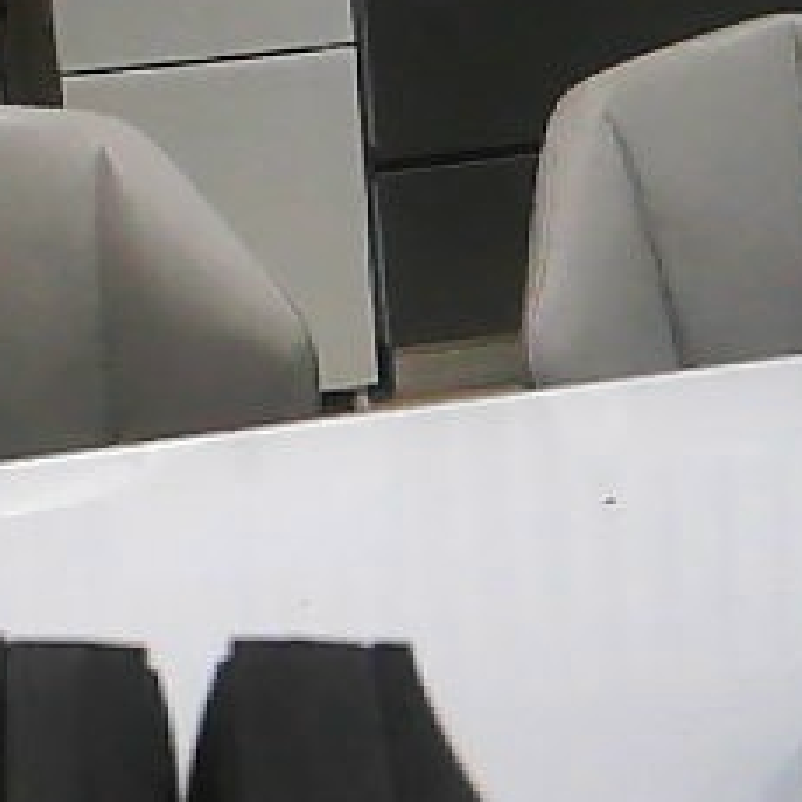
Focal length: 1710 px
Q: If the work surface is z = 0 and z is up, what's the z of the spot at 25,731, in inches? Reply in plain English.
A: It's 9.0 inches up.
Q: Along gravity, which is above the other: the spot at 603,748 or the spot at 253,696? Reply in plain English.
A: The spot at 253,696 is higher.
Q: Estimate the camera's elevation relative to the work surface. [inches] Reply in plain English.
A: It's 10.9 inches up.
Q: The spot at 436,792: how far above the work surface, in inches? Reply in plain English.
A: It's 8.9 inches up.
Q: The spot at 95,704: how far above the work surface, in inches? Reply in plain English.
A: Its height is 9.0 inches.
